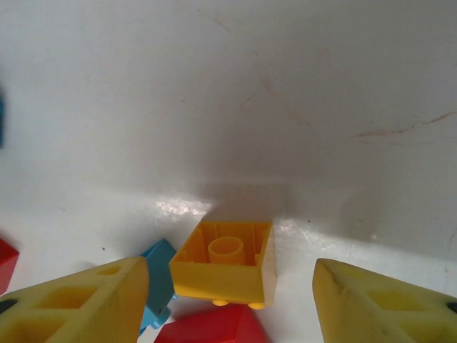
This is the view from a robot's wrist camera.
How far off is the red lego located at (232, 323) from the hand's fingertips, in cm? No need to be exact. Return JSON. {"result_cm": 4}
